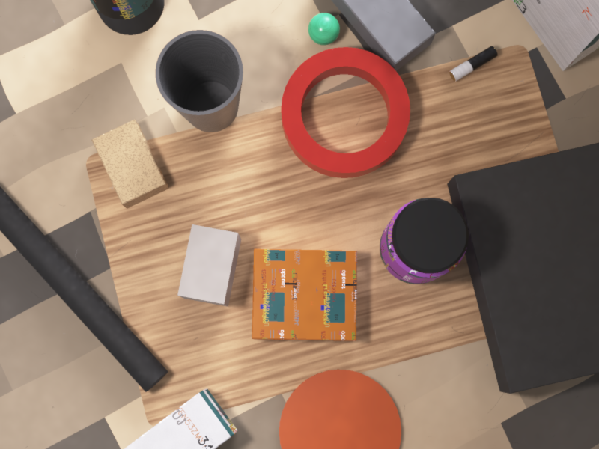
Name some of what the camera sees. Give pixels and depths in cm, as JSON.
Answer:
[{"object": "battery", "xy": [473, 63], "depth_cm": 82.8}, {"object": "block", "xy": [210, 265], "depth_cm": 77.1}]

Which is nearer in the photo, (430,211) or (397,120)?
(430,211)

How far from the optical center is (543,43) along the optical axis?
0.840 metres

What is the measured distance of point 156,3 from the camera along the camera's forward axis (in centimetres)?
81.8

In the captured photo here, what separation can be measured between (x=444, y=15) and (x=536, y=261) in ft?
0.775

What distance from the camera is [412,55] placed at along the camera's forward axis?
830mm

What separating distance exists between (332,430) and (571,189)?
0.281 m

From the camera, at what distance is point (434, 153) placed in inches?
32.62

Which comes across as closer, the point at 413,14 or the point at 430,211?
the point at 430,211

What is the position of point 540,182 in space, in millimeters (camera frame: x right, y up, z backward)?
(199, 35, -783)

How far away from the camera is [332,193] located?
0.824 m

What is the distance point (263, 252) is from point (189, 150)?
0.117m

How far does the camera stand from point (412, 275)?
73.9cm

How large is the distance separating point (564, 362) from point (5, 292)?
1.540 ft

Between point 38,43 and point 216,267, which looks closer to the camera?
point 216,267

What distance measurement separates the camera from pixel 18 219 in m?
0.797

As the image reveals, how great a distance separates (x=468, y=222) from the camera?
2.554ft

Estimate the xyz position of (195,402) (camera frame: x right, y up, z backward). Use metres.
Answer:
(-0.084, -0.142, -0.761)
